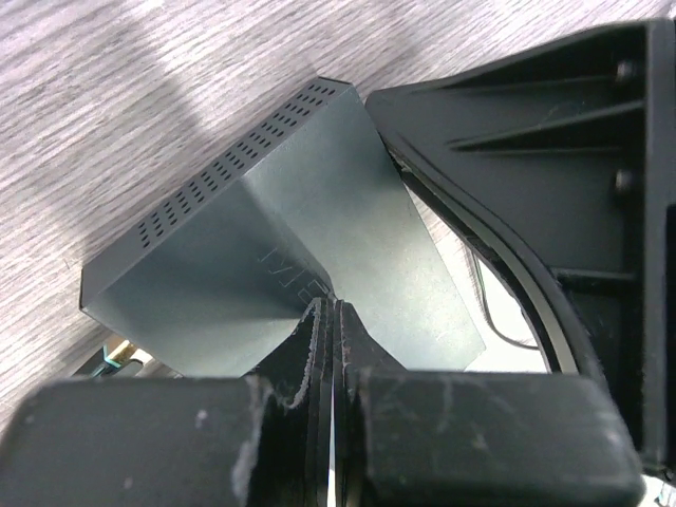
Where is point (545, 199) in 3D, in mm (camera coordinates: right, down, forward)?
(52, -14, 104)

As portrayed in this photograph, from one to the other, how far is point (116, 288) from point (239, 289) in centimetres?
3.5

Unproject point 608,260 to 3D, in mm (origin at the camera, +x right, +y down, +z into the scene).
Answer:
(62, 1, 94)

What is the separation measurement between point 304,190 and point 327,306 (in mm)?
37

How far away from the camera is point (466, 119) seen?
4.81 inches

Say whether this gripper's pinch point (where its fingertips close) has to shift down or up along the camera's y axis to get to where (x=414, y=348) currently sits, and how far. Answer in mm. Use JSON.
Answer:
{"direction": "down", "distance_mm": 24}

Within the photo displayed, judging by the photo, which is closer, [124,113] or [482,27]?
[124,113]

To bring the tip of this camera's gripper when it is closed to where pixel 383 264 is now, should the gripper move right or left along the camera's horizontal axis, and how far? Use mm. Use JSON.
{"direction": "right", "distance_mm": 20}

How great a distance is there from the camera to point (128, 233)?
129mm

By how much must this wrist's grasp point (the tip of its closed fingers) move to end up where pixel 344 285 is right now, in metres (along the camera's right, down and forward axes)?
(0.006, -0.007, 0.003)

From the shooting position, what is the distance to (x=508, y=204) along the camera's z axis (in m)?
0.108

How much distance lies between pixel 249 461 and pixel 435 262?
14.7 centimetres

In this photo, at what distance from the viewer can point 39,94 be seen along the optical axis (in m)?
0.107

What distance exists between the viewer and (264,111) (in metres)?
0.136

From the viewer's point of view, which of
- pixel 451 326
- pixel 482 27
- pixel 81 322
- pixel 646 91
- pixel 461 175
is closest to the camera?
pixel 646 91

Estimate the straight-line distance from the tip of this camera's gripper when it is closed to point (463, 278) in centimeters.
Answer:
10.3

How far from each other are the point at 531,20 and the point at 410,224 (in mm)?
104

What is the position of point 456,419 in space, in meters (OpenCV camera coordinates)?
(0.009, 0.013, 0.032)

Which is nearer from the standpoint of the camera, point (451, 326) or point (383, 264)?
point (383, 264)

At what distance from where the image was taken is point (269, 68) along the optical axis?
0.430 ft

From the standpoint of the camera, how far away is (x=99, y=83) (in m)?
0.112

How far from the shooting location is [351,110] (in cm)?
12.3

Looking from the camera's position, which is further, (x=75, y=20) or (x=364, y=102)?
(x=364, y=102)

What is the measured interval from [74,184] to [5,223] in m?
0.021

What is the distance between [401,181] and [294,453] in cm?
10.8

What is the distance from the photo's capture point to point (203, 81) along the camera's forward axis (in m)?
0.124

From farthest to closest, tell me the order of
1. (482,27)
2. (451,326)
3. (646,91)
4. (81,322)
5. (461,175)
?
(451,326)
(482,27)
(81,322)
(461,175)
(646,91)
